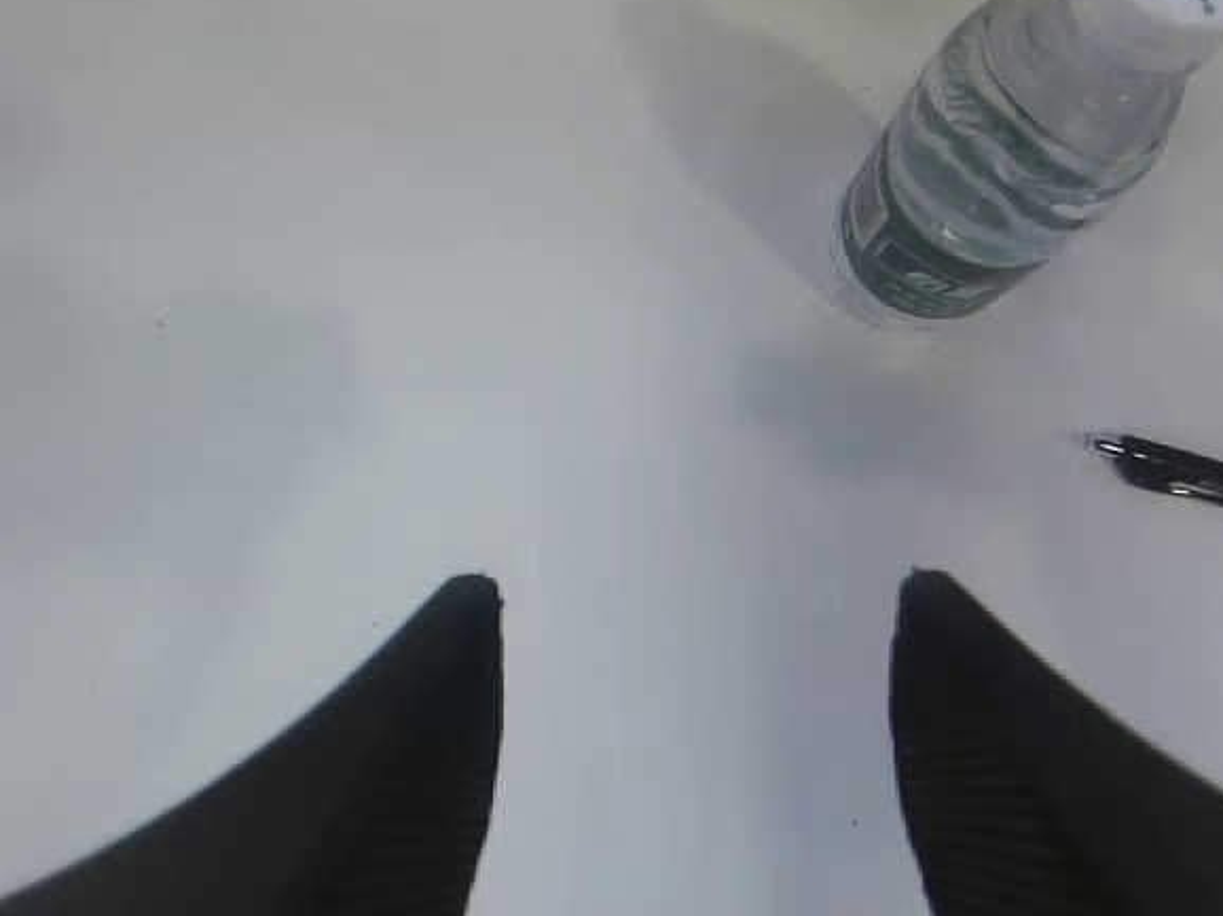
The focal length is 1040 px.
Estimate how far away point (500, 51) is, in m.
0.36
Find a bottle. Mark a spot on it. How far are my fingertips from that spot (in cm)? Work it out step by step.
Where the fingertips would meet: at (698, 649), depth ~ 12.0 cm
Bottle: at (1042, 111), depth ~ 22.3 cm
Forward = object depth - fingertip depth = 22.3 - 12.0 = 10.3 cm
Right of the fingertips ~ 7.5 cm
Down from the fingertips ~ -8.8 cm
Distance = sqrt(forward**2 + right**2 + down**2) = sqrt(10.3**2 + 7.5**2 + (-8.8)**2) = 15.5 cm
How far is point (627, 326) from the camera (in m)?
0.34
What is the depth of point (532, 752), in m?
0.31
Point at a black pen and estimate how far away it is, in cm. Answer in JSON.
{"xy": [1150, 466], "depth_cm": 34.5}
